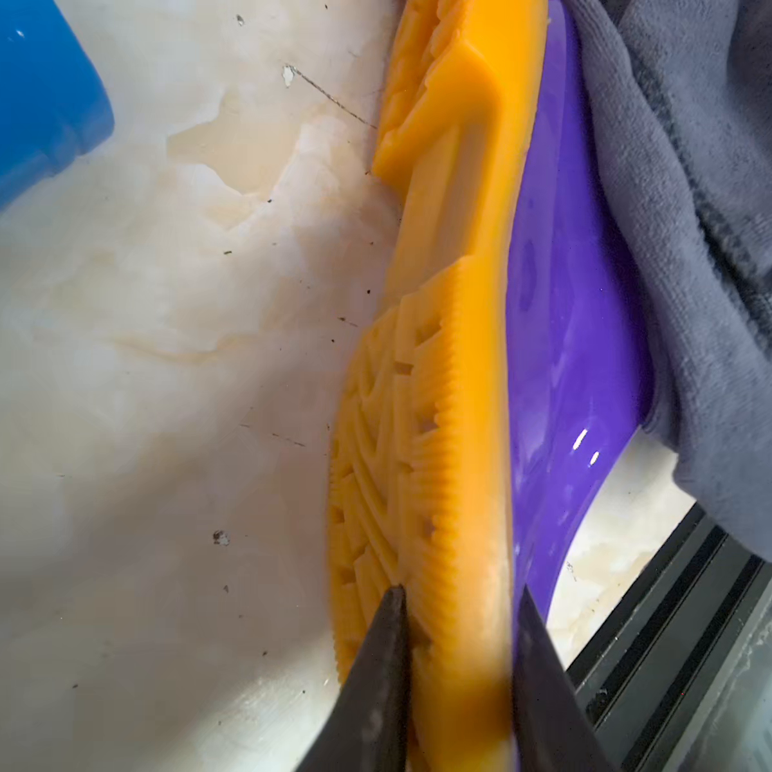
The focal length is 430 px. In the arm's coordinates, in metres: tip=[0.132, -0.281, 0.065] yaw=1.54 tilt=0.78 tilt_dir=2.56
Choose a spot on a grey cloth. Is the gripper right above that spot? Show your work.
Grey cloth: pixel (736, 188)
Going straight down, the gripper lands at: (372, 562)
Error right in the picture ≈ 0.123 m
Error up in the picture ≈ 0.127 m
Picture right, in the arm's axes = (cos(yaw), sin(yaw)) = (cos(1.54), sin(1.54)) = (0.031, 1.000)
Picture up, in the arm's axes = (-sin(yaw), cos(yaw)) = (-1.000, 0.031)
Move = error right × picture right + error up × picture up = 0.123 × (0.031, 1.000) + 0.127 × (-1.000, 0.031) = (-0.123, 0.127) m
New position = tip + move = (0.132, -0.281) + (-0.123, 0.127) = (0.009, -0.154) m
Distance to move = √((-0.123)² + 0.127²) = 0.177 m
Lined up (within 0.02 m)? 0.177 ≥ 0.02, so no
